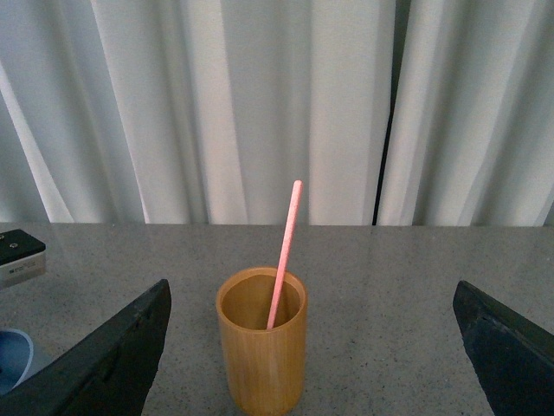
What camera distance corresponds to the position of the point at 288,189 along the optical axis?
648 millimetres

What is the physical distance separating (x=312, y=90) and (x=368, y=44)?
10.0 centimetres

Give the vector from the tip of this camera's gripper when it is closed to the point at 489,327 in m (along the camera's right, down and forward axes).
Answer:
(0.044, 0.005, -0.017)

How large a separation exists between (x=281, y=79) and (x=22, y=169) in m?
0.519

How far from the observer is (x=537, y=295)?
19.00 inches

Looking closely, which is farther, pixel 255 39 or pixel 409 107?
pixel 409 107

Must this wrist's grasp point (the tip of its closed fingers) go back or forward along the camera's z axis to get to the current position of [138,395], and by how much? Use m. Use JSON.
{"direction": "back", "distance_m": 0.018}

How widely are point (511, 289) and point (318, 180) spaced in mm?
333

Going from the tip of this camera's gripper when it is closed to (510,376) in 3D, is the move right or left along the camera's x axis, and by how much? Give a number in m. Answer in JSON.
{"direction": "right", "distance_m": 0.045}

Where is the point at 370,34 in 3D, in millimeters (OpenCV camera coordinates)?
(128, -247, 474)

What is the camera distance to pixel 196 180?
26.09 inches

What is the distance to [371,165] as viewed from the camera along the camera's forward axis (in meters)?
0.589

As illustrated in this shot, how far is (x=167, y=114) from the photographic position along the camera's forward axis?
569 mm

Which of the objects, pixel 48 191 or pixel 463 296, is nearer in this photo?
pixel 463 296

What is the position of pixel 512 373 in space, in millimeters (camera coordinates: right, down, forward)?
(53, 36, 77)

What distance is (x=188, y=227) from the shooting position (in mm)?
650

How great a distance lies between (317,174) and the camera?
60.4cm

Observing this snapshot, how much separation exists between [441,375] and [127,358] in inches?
15.44

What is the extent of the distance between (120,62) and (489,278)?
63.6 centimetres

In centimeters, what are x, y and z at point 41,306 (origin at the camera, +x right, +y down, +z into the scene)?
(-33.1, 13.2, 47.8)

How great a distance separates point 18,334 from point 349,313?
358 millimetres

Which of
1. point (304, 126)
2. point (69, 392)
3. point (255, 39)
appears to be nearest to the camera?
point (69, 392)

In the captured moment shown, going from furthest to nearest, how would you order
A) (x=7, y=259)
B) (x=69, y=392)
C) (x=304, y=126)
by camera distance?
(x=304, y=126) > (x=7, y=259) > (x=69, y=392)

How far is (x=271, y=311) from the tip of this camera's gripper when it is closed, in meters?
0.239

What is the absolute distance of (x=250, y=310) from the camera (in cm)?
35.1

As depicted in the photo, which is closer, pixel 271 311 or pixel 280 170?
pixel 271 311

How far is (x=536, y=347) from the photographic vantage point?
0.233 ft
